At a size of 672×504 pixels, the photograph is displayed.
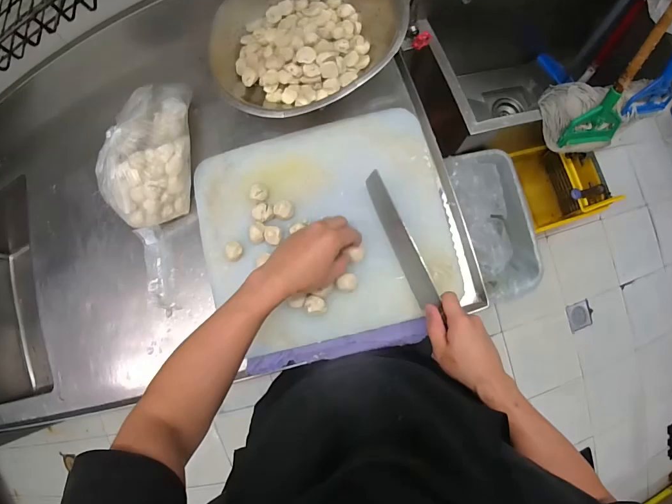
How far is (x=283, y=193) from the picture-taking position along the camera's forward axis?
0.629 metres

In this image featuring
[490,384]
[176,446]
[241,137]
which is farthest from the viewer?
[241,137]

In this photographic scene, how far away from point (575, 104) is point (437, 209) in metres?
0.508

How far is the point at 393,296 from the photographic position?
22.83 inches

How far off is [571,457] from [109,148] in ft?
2.669

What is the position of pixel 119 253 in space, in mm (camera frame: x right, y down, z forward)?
(-413, -3, 672)

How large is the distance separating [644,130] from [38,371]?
2711 mm

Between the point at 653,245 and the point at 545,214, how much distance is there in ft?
2.216

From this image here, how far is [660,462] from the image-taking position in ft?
3.945

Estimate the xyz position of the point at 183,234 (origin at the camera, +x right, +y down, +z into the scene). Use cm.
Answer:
(-27.4, -3.2, 67.1)

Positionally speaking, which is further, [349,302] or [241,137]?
[241,137]

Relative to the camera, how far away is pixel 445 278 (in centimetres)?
58.0

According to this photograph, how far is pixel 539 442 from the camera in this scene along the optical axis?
0.365 metres

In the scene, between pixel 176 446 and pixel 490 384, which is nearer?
pixel 176 446

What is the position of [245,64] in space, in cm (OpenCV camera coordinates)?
(-16.0, -31.8, 61.0)

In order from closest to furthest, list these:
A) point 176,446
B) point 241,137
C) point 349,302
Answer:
point 176,446 → point 349,302 → point 241,137

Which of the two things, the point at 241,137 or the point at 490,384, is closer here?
the point at 490,384

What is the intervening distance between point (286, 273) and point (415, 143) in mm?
308

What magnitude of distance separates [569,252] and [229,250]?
139.9 cm

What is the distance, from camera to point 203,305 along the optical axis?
2.136 feet

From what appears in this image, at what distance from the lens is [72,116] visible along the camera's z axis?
0.720m

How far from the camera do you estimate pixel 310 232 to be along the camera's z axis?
52.7 cm

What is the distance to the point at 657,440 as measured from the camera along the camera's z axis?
1242 mm
